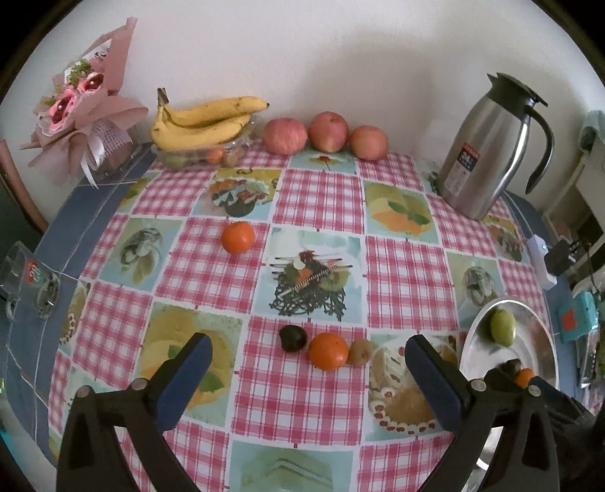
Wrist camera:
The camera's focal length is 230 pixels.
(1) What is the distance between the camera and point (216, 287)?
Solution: Somewhere near 0.239 metres.
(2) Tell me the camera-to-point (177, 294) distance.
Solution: 0.230 metres from the camera.
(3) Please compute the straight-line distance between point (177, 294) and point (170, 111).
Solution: That's roughly 0.323 metres.
